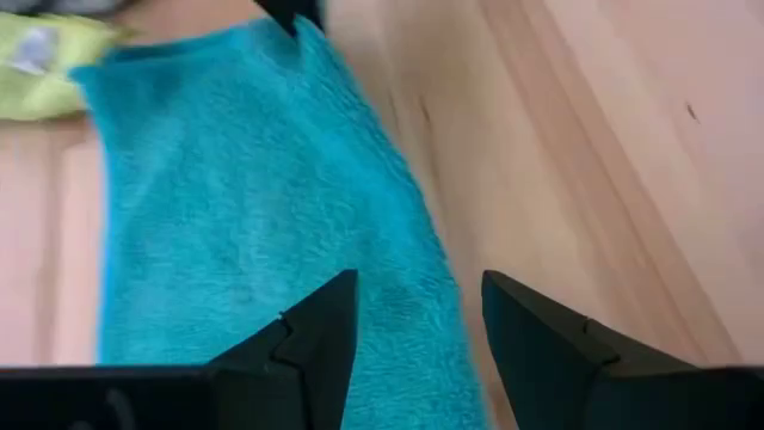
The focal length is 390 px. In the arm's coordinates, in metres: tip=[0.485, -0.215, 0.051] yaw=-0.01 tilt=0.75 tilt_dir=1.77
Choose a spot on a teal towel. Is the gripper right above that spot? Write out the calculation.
Teal towel: at (266, 197)
Where the gripper would land: (429, 302)
Offset right in the picture ≈ -0.064 m
Offset up in the picture ≈ 0.044 m
Picture right, in the arm's axes = (cos(yaw), sin(yaw)) = (cos(-0.01), sin(-0.01)) = (1.000, -0.010)
Picture up, in the arm's axes = (-sin(yaw), cos(yaw)) = (0.010, 1.000)
Move = offset right × picture right + offset up × picture up = -0.064 × (1.000, -0.010) + 0.044 × (0.010, 1.000) = (-0.064, 0.045) m
New position = tip + move = (0.485, -0.215) + (-0.064, 0.045) = (0.421, -0.170) m
Distance to move = √((-0.064)² + 0.045²) = 0.078 m
Lined up (within 0.02 m)? 0.078 ≥ 0.02, so no
